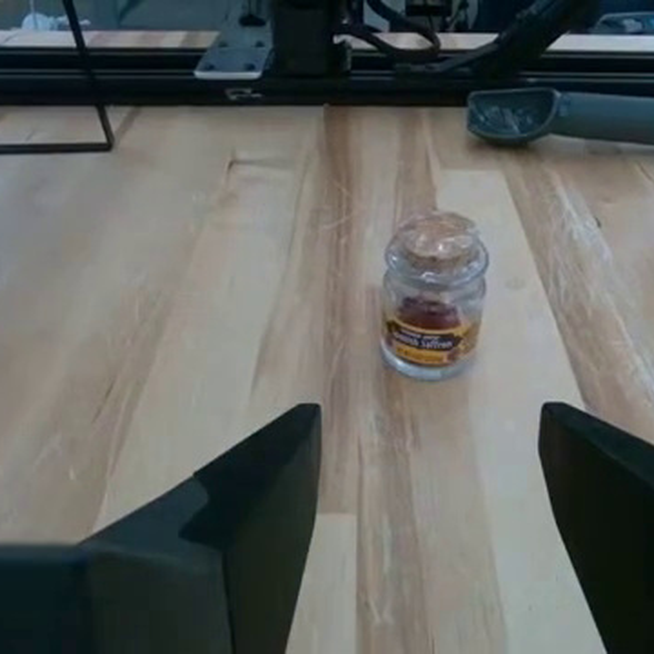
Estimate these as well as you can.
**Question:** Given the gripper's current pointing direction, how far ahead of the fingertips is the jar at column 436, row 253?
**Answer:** About 115 mm along the axis.

